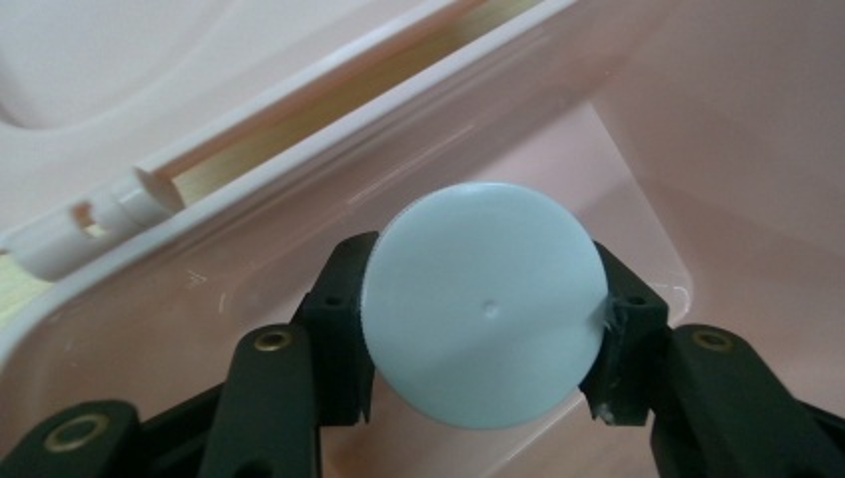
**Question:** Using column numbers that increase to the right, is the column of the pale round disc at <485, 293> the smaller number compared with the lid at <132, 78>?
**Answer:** No.

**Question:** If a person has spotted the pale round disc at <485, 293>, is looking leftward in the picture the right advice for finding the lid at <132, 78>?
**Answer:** Yes.

